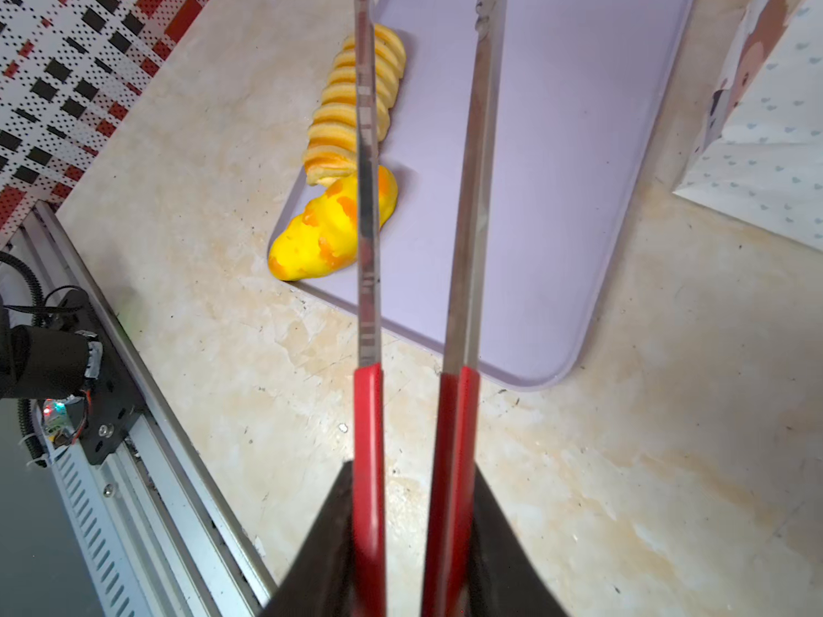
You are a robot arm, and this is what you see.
Give me the in-plane correction for aiming the gripper at the tray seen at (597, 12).
Answer: 0.151 m right; 0.132 m up
Estimate how far from the lens the tray is.
Answer: approx. 0.287 m
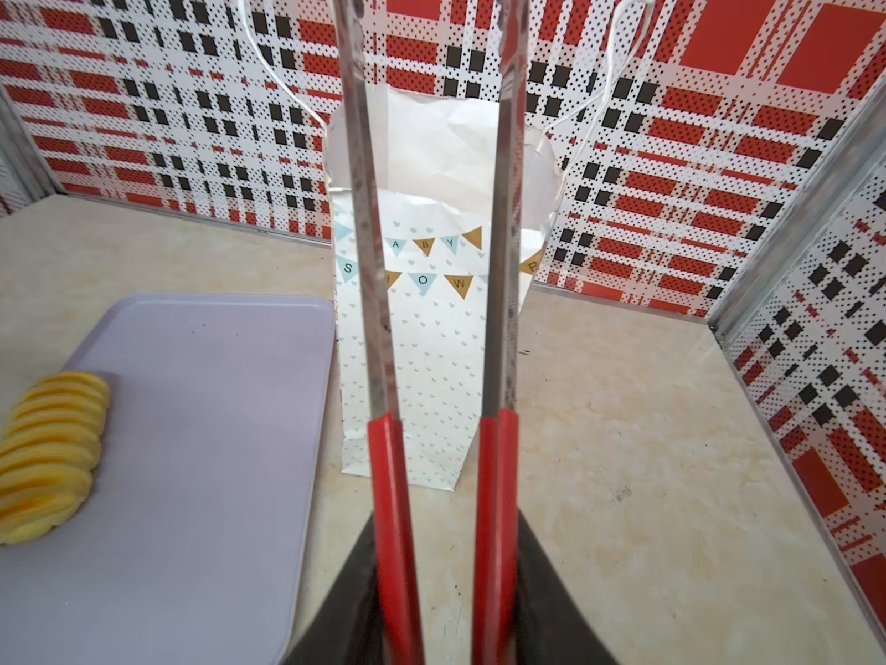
Give me the in-plane correction for aiming the gripper at the white paper bag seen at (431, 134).
Answer: 0.007 m left; 0.080 m up
Estimate how far from the lens the white paper bag is.
Answer: approx. 0.341 m
